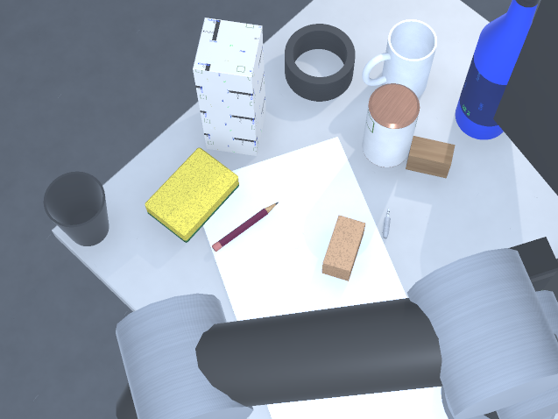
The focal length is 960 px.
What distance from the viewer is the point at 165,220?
1.264 m

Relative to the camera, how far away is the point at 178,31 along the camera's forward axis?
2380 millimetres

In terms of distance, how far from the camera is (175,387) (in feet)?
2.916

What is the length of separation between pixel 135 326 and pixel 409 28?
61.4 cm

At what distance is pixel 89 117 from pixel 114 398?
672mm

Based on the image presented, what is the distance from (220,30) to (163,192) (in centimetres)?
23.9

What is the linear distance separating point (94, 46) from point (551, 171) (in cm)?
146.9

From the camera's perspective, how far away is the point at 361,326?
0.849m

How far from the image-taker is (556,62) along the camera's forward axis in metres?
1.034

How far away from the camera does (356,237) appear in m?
1.239

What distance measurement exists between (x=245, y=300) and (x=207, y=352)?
351 mm

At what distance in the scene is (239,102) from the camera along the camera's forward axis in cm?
120.0

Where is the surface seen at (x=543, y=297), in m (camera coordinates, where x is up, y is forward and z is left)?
(-0.094, 1.018, -0.282)

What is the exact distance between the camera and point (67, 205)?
4.158 feet

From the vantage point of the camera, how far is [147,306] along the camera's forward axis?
92.1 centimetres

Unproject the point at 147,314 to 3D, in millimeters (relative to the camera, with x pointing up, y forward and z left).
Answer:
(-99, 919, 124)

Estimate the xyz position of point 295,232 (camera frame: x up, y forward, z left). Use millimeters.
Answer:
(-31, 1286, -22)
